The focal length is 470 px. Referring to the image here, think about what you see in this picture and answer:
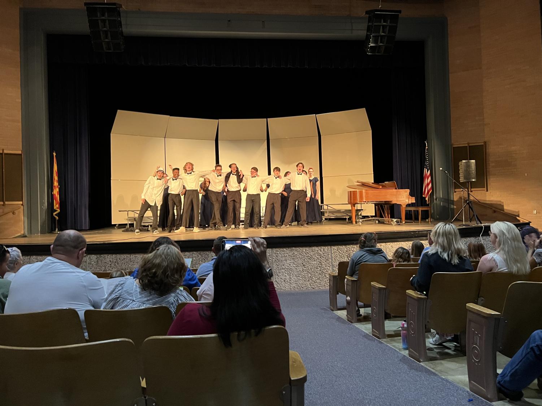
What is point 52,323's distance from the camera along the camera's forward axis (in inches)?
81.7

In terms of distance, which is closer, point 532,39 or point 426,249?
point 426,249

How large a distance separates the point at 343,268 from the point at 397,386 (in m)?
2.65

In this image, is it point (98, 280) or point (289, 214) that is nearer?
point (98, 280)

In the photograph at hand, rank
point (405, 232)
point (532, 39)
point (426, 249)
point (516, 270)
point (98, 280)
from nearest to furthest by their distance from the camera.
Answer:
point (98, 280) → point (516, 270) → point (426, 249) → point (405, 232) → point (532, 39)

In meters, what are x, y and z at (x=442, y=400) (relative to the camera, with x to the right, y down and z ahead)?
(0.96, 1.11, 2.62)

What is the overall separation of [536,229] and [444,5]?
905 centimetres

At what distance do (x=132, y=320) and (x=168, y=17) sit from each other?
9.66 meters

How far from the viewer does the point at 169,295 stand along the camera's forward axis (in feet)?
7.79

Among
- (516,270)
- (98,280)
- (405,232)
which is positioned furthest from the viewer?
(405,232)

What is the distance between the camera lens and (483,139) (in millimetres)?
11172

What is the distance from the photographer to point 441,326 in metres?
3.31

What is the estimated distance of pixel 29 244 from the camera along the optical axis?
7016mm

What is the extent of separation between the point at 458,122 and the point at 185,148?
7.58 meters

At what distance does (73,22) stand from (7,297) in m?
9.21

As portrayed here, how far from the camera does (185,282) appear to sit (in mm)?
3580

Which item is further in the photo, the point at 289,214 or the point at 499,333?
the point at 289,214

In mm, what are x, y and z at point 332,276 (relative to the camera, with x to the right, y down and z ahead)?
(709, 853, 5379)

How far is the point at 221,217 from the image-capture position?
1094cm

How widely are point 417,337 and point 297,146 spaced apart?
1133cm

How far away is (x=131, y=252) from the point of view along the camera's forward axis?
705 centimetres

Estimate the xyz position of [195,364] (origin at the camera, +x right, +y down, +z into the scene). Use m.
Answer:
(-0.26, 0.55, 1.60)

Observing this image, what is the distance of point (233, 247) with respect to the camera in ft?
5.80
